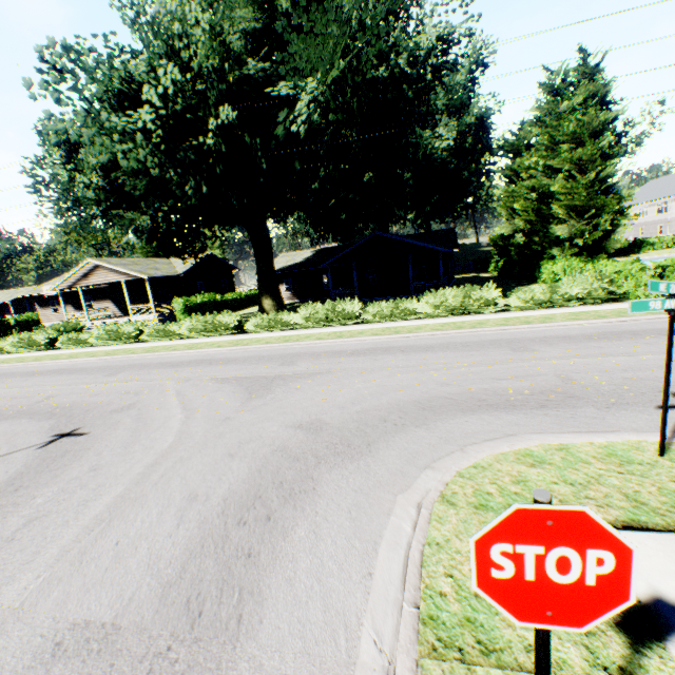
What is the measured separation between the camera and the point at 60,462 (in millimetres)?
7090

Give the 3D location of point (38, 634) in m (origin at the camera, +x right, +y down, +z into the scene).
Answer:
(-3.08, 3.05, 3.47)

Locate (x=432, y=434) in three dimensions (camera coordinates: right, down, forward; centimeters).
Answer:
(180, 182, 636)

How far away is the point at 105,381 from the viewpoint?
528 inches

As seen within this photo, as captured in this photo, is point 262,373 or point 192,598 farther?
point 262,373

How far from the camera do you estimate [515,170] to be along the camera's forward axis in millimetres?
37250

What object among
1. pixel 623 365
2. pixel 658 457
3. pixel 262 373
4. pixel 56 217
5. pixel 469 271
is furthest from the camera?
pixel 469 271

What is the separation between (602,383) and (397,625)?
23.8ft

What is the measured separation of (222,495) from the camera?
5332 mm

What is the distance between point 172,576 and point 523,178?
41222mm

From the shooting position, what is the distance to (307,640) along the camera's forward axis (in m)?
3.11

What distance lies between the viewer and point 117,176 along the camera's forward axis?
1916cm

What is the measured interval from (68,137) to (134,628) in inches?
976

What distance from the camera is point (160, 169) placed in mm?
17766

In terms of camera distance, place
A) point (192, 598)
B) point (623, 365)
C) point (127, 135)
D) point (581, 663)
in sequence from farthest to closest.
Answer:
point (127, 135), point (623, 365), point (192, 598), point (581, 663)

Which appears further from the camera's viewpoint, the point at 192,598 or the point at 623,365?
the point at 623,365

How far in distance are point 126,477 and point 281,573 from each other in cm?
402

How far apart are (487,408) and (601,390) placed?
2.58 metres

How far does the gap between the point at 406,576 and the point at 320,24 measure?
17.3 m

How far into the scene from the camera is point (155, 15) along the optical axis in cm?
1892

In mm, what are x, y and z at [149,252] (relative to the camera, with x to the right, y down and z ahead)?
(-26932, -12146, 48281)

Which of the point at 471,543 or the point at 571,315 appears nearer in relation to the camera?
the point at 471,543

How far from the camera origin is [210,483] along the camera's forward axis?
568 centimetres
